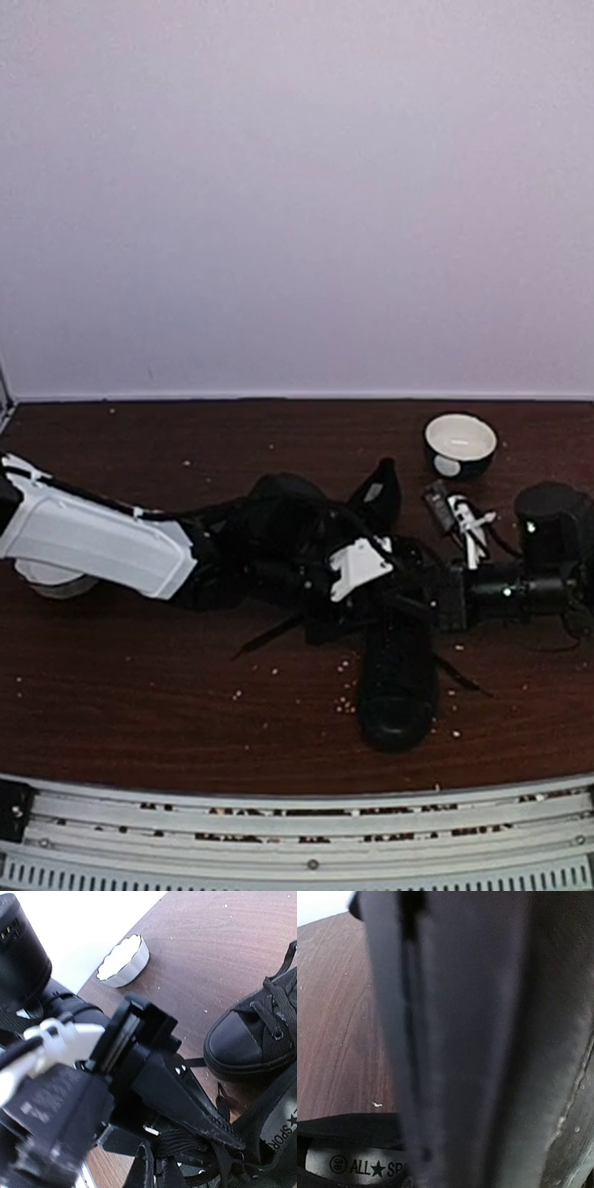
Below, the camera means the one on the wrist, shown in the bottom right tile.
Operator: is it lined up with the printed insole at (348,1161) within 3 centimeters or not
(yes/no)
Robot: No.
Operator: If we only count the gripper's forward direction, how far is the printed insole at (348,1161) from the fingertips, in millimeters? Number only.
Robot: 43
